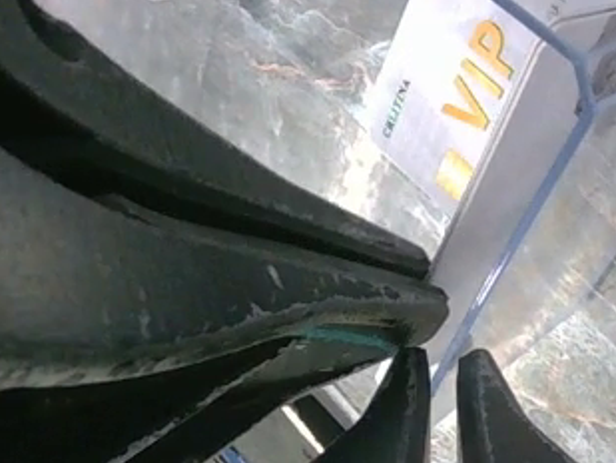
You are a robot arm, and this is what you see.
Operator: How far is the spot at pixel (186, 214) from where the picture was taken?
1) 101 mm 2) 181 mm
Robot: 1) 101 mm
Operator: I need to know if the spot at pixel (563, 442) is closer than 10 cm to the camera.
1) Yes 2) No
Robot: 2) No
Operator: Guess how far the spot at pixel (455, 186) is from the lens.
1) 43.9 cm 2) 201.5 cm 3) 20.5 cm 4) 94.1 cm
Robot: 3) 20.5 cm
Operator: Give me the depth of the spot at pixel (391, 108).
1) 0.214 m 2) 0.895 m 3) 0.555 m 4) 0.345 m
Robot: 1) 0.214 m
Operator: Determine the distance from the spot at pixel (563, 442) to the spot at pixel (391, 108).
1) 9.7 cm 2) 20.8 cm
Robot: 1) 9.7 cm
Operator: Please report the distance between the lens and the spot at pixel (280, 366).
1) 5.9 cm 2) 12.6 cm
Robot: 2) 12.6 cm
